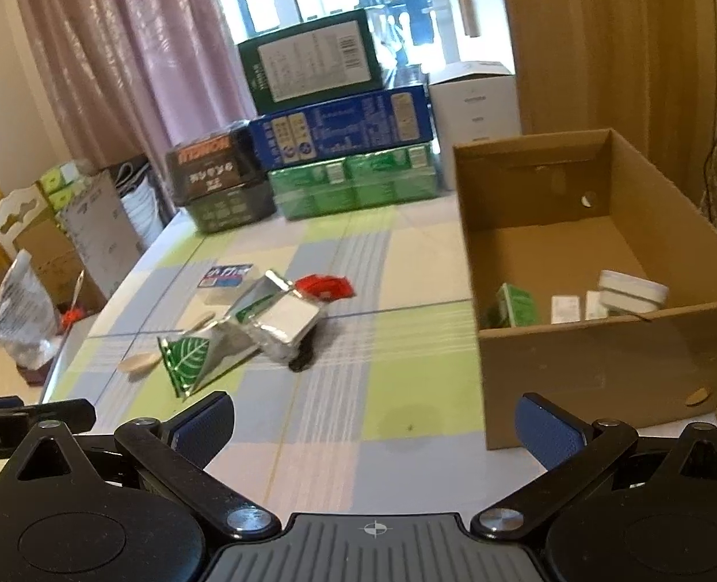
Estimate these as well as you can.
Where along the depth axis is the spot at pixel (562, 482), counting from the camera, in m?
0.064 metres
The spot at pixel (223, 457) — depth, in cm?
36.9 centimetres
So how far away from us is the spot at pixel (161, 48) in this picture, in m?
1.379 metres
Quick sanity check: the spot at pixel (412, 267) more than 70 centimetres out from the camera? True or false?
false
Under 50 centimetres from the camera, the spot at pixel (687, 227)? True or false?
true
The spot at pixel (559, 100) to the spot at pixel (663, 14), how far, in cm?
31.5 centimetres
